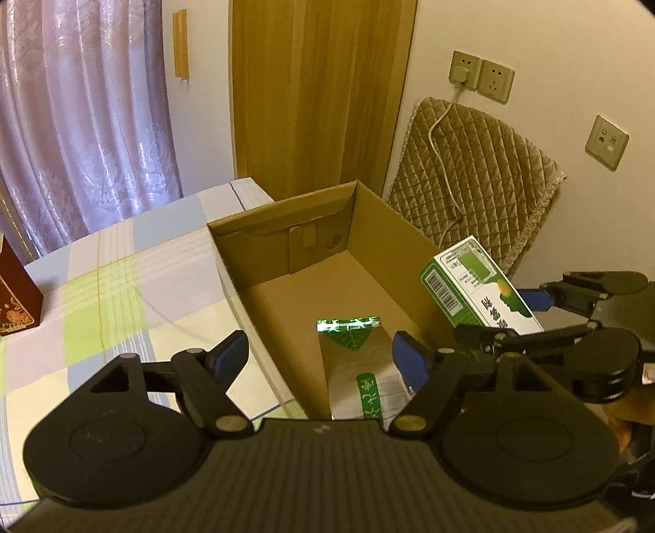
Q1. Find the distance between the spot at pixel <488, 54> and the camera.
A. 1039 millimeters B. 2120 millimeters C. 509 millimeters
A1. C

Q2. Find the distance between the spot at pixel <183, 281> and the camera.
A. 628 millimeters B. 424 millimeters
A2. B

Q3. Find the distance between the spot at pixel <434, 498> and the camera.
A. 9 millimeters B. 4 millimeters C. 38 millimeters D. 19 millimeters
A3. C

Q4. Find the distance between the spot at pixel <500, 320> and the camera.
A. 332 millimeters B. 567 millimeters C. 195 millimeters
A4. C

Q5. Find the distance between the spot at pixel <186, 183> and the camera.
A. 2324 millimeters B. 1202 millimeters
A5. B

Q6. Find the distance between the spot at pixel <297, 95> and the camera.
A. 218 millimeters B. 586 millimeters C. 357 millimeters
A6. B

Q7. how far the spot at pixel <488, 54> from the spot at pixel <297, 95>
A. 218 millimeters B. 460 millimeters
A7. B

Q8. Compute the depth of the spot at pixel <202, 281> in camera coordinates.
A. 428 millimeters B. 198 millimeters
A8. A

